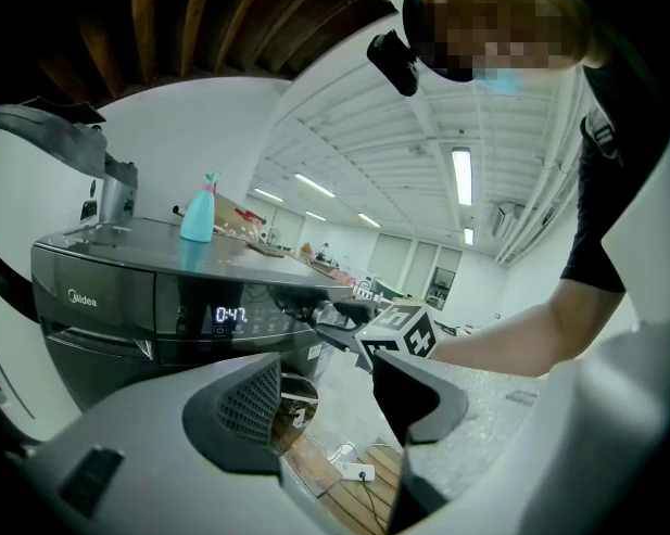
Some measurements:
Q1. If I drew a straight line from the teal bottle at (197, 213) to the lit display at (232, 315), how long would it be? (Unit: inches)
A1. 12.1 in

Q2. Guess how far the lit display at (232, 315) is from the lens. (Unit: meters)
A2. 0.200 m

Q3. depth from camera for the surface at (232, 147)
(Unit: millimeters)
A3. 1194 mm

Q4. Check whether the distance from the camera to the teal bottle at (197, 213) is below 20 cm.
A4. no

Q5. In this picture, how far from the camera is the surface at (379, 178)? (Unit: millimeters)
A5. 3174 mm

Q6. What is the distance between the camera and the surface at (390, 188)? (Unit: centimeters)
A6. 343.1 cm

